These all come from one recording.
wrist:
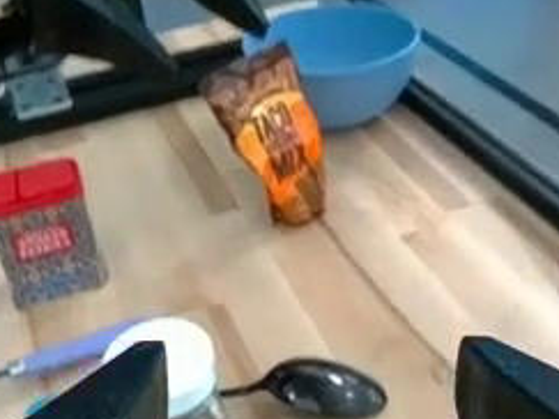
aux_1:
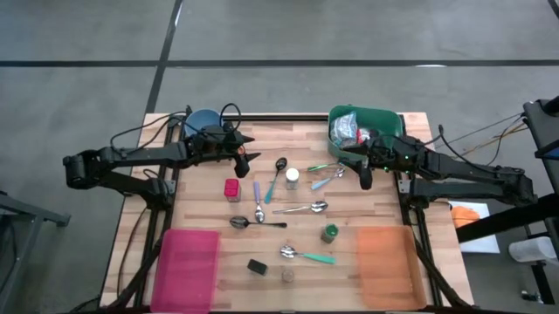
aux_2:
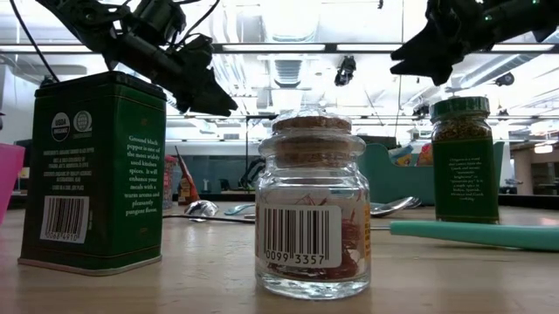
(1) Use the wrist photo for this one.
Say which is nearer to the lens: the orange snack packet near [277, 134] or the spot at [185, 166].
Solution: The orange snack packet near [277, 134].
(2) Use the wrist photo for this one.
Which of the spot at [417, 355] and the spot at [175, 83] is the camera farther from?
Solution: The spot at [175, 83].
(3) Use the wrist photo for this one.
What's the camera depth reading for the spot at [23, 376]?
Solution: Approximately 439mm.
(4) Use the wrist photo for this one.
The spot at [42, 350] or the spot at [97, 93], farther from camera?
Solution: The spot at [97, 93].
